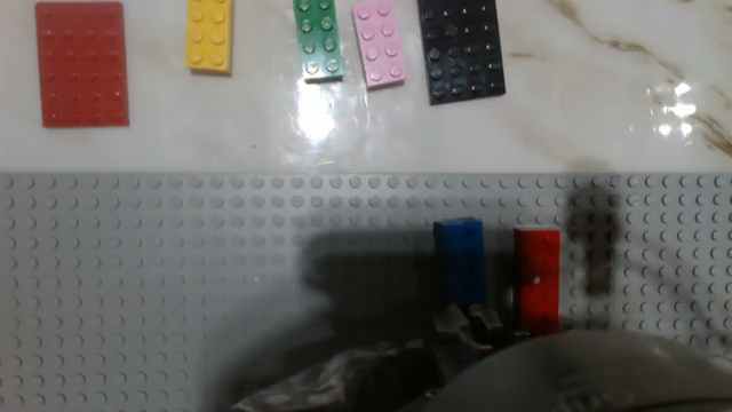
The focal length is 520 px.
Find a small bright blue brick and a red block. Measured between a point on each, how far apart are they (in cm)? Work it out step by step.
Small bright blue brick: at (459, 232), depth ≈ 18.0 cm
Red block: at (82, 58), depth ≈ 20.1 cm
Difference in the image plane ≈ 15.7 cm
Depth difference = 20.1 - 18.0 = 2.1 cm
Straight-line distance = sqrt(difference in the image plane^2 + depth difference^2) = sqrt(15.7^2 + 2.1^2) = 15.8 cm
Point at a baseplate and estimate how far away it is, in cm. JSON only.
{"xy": [178, 276], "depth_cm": 21.1}
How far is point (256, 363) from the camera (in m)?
0.216
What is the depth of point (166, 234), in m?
0.209
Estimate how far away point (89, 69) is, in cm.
20.1
